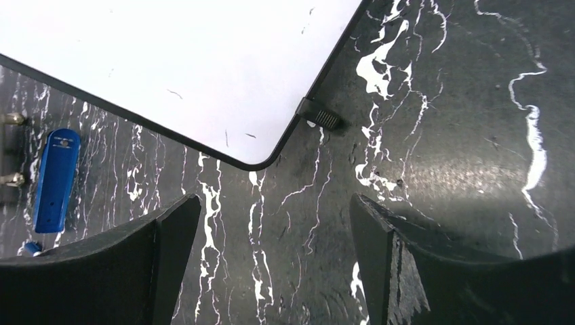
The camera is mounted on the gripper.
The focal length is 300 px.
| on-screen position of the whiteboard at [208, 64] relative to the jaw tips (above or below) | above |
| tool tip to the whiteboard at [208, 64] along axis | 9 centimeters |
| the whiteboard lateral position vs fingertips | left by 4 centimeters |
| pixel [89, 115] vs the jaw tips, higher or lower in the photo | higher |
